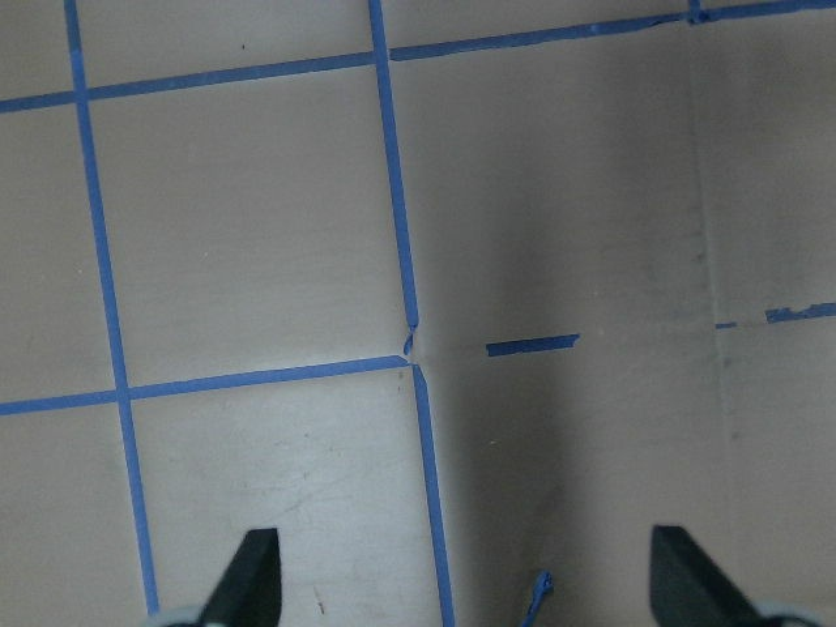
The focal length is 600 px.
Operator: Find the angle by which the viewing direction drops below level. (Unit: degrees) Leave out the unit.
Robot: 87
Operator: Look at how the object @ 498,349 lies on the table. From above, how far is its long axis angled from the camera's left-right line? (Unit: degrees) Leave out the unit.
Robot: 7
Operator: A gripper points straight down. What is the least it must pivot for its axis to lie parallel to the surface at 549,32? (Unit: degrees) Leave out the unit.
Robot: 90
